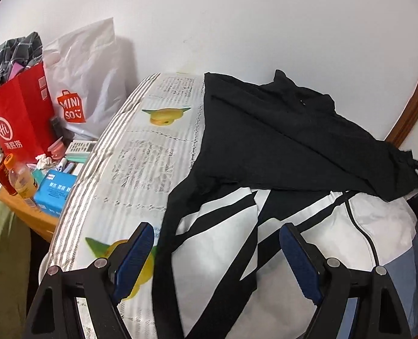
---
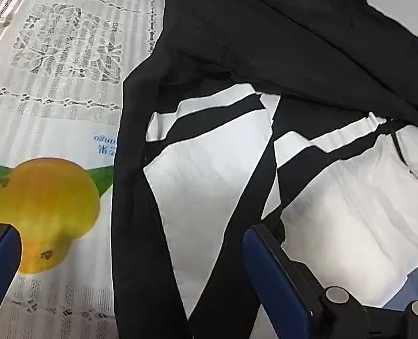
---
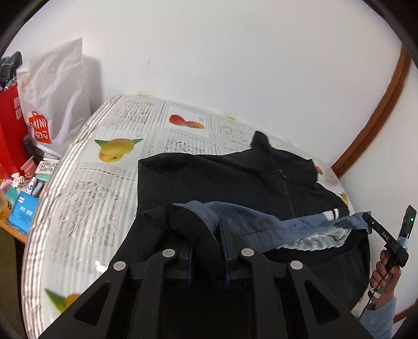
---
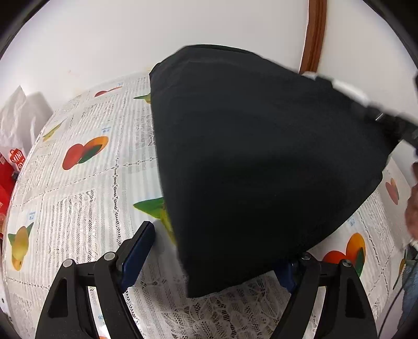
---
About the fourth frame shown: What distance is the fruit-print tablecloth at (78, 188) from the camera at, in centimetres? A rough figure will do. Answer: 15
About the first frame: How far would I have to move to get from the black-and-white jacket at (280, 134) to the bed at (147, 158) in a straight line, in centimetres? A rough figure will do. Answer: 23
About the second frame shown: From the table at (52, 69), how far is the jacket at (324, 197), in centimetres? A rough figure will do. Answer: 19
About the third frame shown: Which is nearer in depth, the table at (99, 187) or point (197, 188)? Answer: table at (99, 187)
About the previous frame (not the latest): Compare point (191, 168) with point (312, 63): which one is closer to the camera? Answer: point (191, 168)
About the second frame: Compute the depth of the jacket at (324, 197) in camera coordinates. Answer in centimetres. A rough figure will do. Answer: 19
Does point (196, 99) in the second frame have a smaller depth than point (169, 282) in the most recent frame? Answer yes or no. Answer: no
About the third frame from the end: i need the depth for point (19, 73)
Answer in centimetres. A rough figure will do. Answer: 18
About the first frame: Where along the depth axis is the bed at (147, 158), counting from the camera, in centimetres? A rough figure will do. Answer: 24
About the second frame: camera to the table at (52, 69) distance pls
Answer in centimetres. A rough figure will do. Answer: 19
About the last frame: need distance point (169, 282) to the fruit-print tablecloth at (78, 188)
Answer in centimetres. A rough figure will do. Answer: 15
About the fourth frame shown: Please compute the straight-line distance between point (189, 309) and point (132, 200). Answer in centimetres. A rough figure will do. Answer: 11
